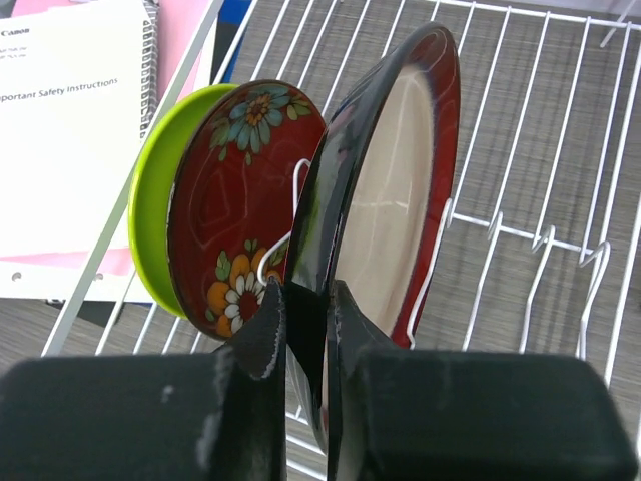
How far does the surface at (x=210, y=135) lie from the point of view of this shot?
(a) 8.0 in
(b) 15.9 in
a

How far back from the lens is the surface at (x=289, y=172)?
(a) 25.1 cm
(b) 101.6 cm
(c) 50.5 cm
a

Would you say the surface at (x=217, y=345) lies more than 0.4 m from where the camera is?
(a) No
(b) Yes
a

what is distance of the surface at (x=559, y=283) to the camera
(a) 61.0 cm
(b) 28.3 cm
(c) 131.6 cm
b

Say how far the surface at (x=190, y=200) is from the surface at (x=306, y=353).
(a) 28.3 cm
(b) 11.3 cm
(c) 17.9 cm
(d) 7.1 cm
b

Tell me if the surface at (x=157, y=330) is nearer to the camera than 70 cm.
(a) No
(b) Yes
b

